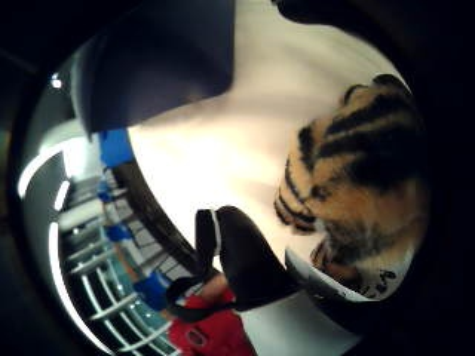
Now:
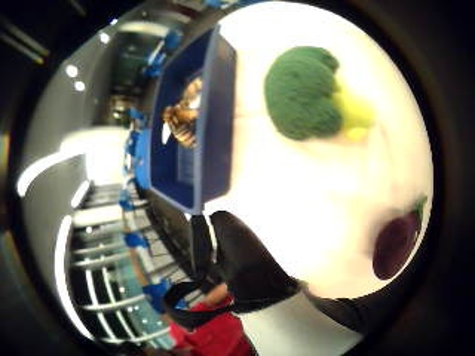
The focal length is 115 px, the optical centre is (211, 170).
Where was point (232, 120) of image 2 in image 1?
[234, 3]
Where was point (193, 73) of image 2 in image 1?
out of view
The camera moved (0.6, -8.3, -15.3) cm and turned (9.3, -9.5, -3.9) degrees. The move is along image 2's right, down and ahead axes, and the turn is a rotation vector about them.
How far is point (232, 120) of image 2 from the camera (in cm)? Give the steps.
Same point in image 1: (234, 3)
Lens distortion: too large to triangulate
Depth by eye ≈ 21.7 cm
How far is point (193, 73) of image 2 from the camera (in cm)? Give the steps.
Same point in image 1: out of view, so can't triangulate
Depth by eye ≈ 28.9 cm
